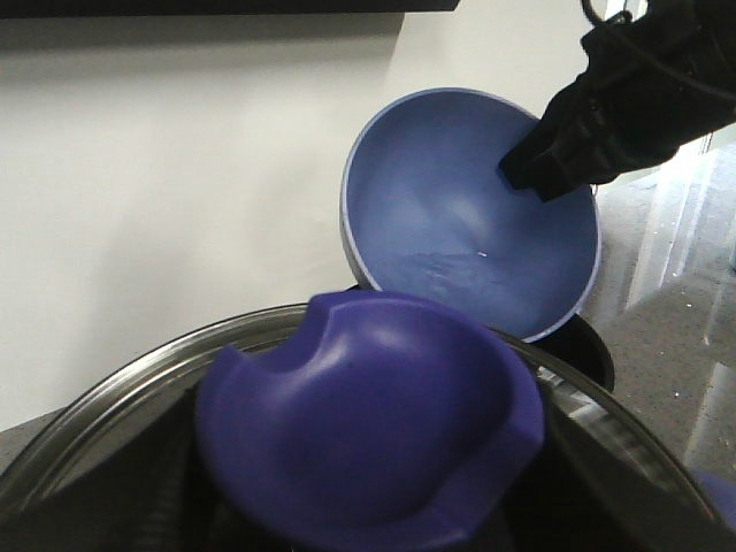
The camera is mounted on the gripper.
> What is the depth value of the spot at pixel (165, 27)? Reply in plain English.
In this image, the depth of the spot at pixel (165, 27) is roughly 0.402 m.
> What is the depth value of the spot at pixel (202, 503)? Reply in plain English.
In this image, the depth of the spot at pixel (202, 503) is roughly 0.106 m.
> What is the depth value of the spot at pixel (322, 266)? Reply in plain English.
In this image, the depth of the spot at pixel (322, 266) is roughly 0.592 m.
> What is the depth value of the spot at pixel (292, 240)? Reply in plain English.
In this image, the depth of the spot at pixel (292, 240) is roughly 0.552 m.
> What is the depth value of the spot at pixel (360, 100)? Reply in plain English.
In this image, the depth of the spot at pixel (360, 100) is roughly 0.539 m.
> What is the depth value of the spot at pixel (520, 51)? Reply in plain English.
In this image, the depth of the spot at pixel (520, 51) is roughly 0.662 m.
